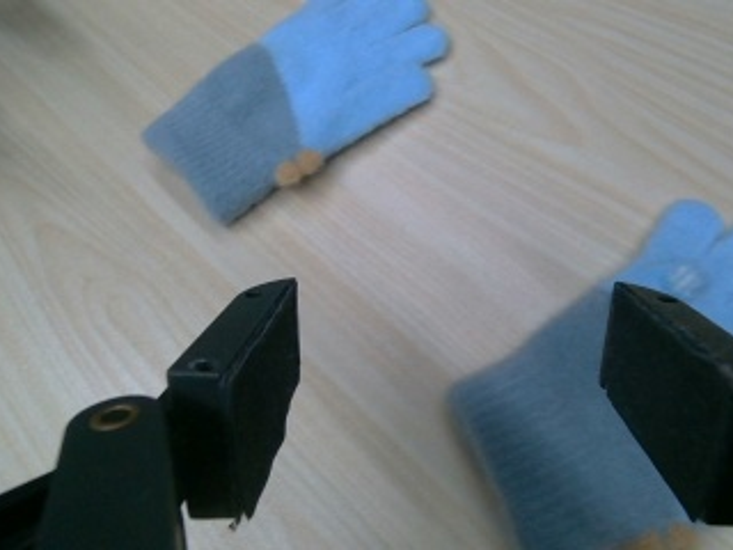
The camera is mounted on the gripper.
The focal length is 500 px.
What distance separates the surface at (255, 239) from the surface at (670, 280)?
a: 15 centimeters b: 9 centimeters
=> a
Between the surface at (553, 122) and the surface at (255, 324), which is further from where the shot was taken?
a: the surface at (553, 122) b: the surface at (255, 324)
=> a
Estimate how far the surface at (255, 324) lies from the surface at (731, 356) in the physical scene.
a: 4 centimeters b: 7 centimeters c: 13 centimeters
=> b
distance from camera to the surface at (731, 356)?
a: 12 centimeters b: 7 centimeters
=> b
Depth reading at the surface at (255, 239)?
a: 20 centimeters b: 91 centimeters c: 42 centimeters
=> a
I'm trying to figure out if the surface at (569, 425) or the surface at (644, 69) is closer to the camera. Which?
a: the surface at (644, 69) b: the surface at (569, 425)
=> b
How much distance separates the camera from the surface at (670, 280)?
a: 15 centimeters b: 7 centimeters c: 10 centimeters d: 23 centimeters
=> a
